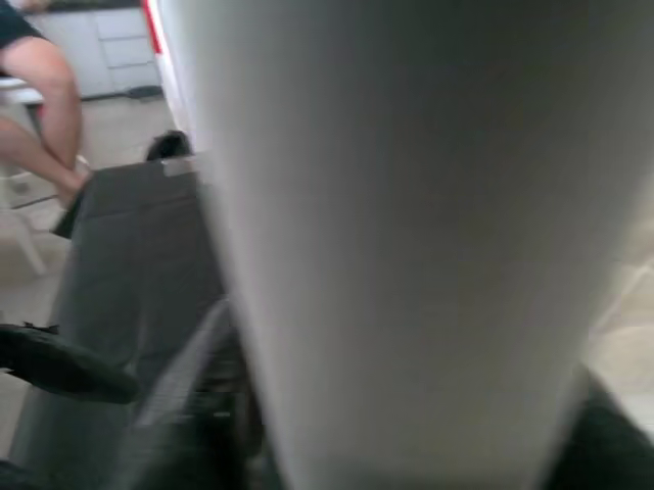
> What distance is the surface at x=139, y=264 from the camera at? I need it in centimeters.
38.8 centimeters.
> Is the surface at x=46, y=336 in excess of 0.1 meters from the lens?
Yes.
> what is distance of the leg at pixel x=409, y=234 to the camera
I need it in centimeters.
4.7 centimeters.
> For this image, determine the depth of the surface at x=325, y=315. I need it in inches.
2.1 inches.
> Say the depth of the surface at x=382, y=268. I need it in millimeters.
49 millimeters.
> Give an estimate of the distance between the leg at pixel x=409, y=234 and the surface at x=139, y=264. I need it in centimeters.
38.9 centimeters.
